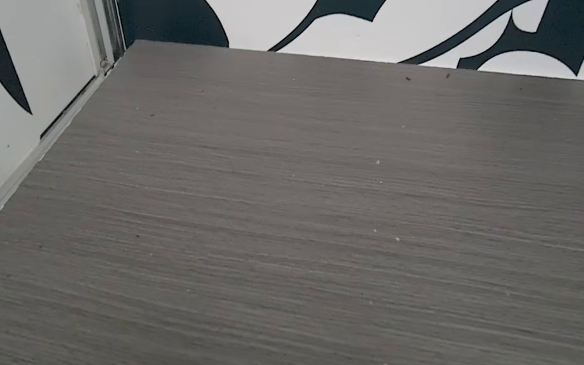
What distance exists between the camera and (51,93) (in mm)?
428

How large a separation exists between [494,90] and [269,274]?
0.30 m

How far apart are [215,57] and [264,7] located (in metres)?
0.08

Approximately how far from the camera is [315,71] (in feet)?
1.47

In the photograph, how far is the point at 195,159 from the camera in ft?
1.13

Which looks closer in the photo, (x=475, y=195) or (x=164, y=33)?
(x=475, y=195)

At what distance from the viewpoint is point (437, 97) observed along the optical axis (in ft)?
1.40

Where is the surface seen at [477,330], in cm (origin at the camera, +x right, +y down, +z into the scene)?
(10.1, 7.6, 26.0)

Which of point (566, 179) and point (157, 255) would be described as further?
point (566, 179)

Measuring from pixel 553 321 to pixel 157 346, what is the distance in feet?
0.73

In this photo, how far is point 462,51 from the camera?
0.49 metres

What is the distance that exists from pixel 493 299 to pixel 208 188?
19.7 cm

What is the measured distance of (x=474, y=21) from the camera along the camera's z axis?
471 millimetres

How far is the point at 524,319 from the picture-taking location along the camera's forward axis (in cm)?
26.7

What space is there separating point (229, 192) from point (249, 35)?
0.819 ft

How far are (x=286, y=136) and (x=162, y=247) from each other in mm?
147

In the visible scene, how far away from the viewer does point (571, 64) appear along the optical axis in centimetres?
49.1

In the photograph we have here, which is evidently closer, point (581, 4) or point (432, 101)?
point (432, 101)

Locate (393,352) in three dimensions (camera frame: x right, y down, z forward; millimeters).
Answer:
(53, 85, 246)

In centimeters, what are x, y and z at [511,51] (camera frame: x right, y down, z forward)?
(23.2, -13.5, 48.7)

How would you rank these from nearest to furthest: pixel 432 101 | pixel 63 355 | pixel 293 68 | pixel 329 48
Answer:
pixel 63 355
pixel 432 101
pixel 293 68
pixel 329 48

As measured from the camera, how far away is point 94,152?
33.8 cm

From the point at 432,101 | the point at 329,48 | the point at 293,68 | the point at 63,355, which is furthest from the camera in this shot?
the point at 329,48
